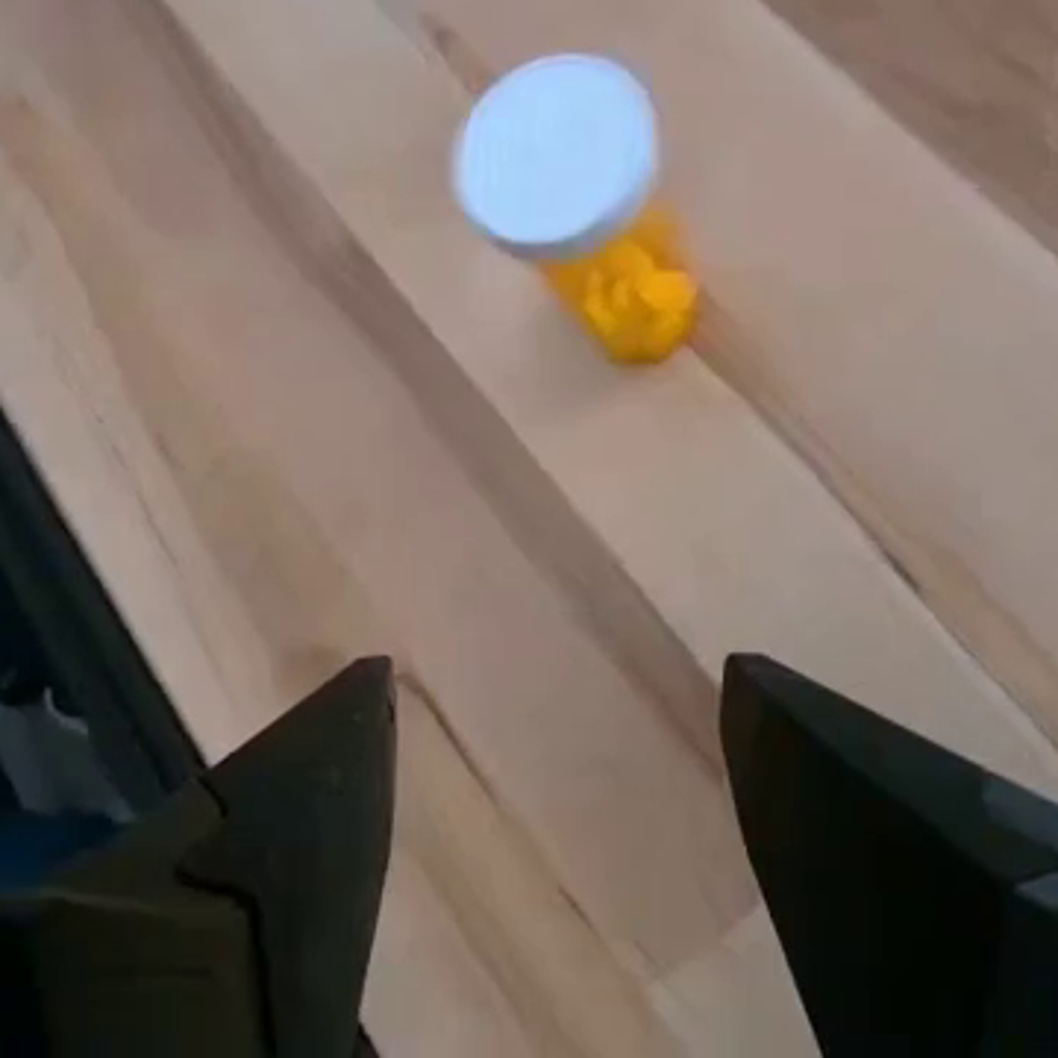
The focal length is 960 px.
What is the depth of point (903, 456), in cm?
16.1
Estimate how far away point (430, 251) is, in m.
0.20
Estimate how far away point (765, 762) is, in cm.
9.2
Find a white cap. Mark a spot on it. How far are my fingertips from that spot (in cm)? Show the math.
Where the fingertips would meet: pixel (576, 690), depth ≈ 10.9 cm
White cap: pixel (559, 148), depth ≈ 12.3 cm
Forward = object depth - fingertip depth = 12.3 - 10.9 = 1.4 cm
Right of the fingertips ≈ -0.1 cm
Down from the fingertips ≈ -6.8 cm
Total distance = sqrt(forward^2 + right^2 + down^2) = sqrt(1.4^2 + (-0.1)^2 + (-6.8)^2) = 6.9 cm
